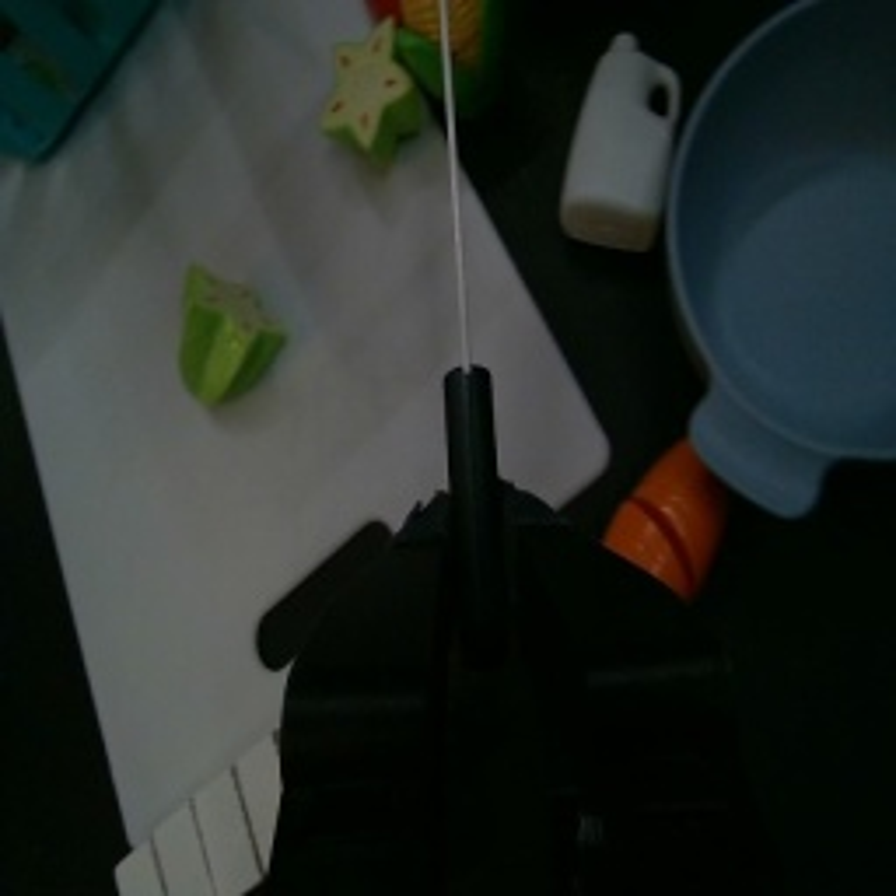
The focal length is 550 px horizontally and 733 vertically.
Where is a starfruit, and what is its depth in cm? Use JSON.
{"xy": [232, 337], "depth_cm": 26.0}
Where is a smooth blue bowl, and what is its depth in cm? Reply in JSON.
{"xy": [824, 267], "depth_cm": 21.6}
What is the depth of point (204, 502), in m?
0.29
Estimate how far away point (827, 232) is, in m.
0.22
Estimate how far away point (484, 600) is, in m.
0.12
